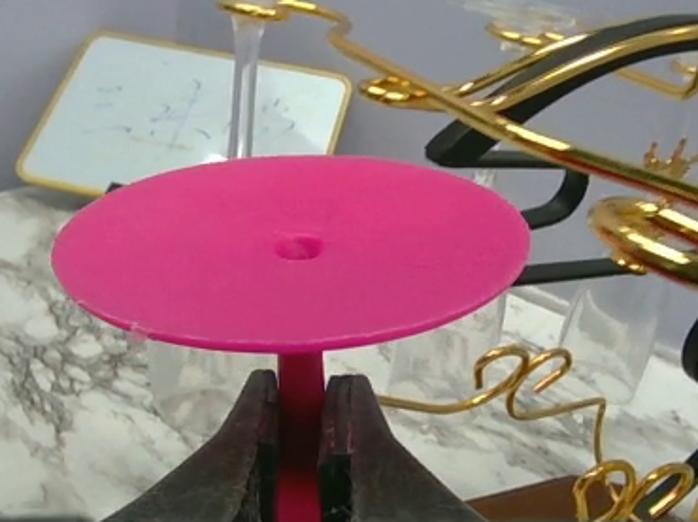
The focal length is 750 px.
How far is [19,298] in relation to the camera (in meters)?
0.574

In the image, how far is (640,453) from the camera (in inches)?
19.80

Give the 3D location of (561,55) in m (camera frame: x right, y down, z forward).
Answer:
(0.061, -0.059, 0.218)

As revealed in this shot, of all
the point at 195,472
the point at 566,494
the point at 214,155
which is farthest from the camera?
the point at 214,155

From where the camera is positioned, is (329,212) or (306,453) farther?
(329,212)

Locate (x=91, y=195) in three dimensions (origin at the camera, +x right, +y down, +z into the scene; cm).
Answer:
(-24.7, -6.3, 71.3)

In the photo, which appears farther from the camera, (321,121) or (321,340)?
(321,121)

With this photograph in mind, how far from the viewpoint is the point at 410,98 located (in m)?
0.193

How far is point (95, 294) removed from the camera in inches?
4.08

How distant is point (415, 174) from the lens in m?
0.146

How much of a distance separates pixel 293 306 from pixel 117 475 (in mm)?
357

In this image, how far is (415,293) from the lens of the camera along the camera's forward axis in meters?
0.105

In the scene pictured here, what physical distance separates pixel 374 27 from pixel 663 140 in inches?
12.12

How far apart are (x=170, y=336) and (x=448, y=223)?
0.052m

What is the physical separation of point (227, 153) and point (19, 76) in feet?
0.798

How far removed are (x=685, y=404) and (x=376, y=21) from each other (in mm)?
466

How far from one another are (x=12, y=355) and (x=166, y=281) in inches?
17.82

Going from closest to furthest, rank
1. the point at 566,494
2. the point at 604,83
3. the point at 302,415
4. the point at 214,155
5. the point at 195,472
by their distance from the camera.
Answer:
the point at 195,472 < the point at 302,415 < the point at 566,494 < the point at 604,83 < the point at 214,155

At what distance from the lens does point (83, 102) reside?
0.775 metres

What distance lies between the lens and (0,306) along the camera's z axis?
0.562 m

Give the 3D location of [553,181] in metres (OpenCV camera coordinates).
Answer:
(0.191, -0.073, 0.698)

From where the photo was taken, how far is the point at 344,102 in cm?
78.5

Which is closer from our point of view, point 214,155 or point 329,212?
point 329,212
